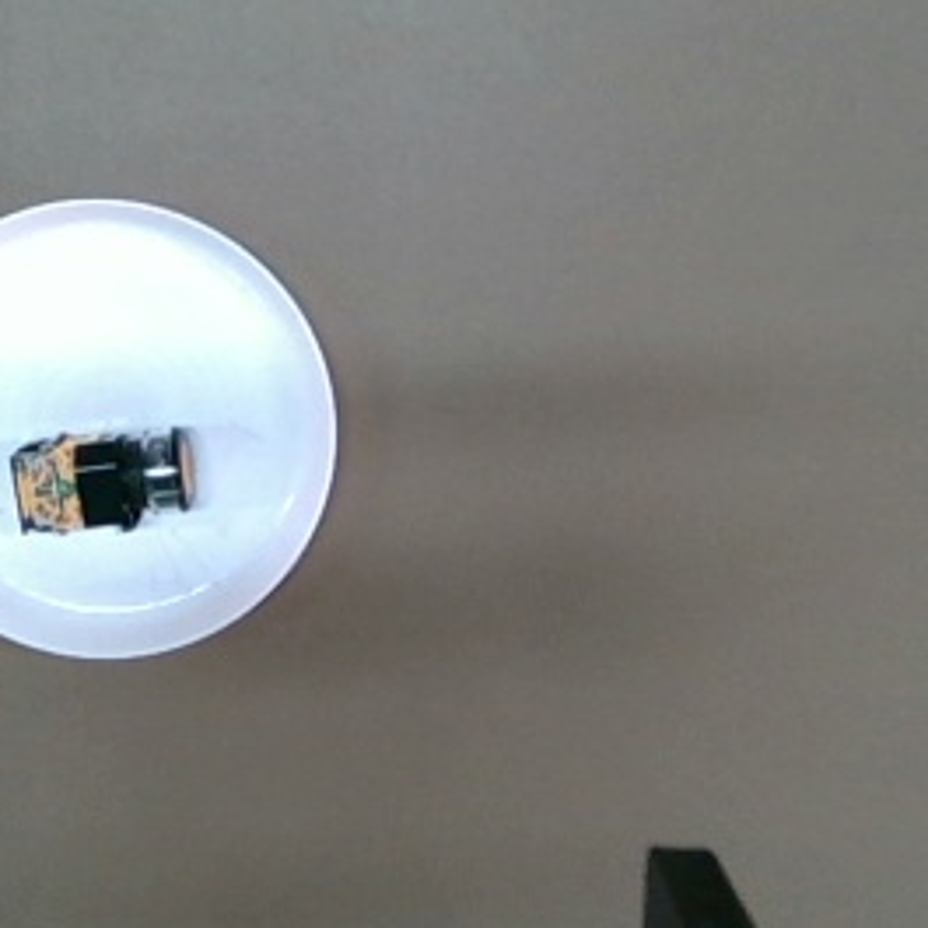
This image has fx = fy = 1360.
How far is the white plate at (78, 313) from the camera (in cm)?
55.0
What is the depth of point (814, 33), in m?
0.539
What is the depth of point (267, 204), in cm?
54.2
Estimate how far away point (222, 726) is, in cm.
57.6
